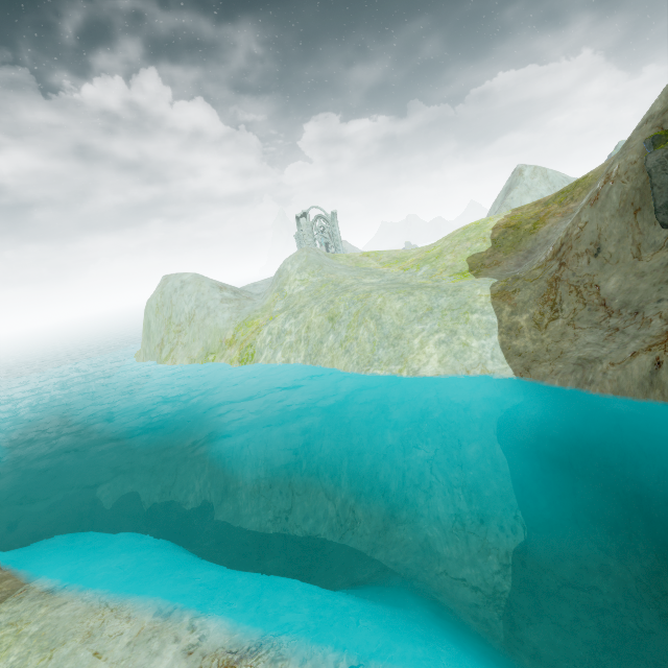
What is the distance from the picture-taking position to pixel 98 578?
921cm

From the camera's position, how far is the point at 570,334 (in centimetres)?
1441

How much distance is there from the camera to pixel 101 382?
4241cm

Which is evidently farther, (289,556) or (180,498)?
(180,498)

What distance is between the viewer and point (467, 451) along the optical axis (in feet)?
45.7

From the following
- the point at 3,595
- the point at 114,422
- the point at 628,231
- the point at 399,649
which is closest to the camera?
the point at 399,649

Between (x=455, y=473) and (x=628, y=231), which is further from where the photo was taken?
(x=628, y=231)

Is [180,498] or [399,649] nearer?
[399,649]

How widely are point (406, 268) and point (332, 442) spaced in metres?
17.5

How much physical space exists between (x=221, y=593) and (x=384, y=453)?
8.80 metres

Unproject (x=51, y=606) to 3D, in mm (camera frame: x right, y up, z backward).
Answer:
(-6835, -6608, -8086)

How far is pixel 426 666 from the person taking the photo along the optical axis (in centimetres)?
583

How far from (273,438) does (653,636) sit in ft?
53.2

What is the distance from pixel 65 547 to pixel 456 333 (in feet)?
61.6

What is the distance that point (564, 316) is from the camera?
595 inches

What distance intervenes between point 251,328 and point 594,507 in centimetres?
2457

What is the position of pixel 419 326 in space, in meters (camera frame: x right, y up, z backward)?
(4.90, 0.45, -19.23)

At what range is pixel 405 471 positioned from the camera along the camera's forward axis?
1442 cm

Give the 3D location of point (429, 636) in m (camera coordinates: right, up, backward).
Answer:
(2.05, -6.47, -7.15)

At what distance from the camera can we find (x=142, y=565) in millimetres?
9898

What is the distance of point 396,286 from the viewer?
23844 mm

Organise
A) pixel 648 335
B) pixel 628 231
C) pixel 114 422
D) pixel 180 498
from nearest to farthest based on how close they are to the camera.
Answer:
pixel 648 335
pixel 628 231
pixel 180 498
pixel 114 422

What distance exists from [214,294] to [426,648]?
3295 centimetres
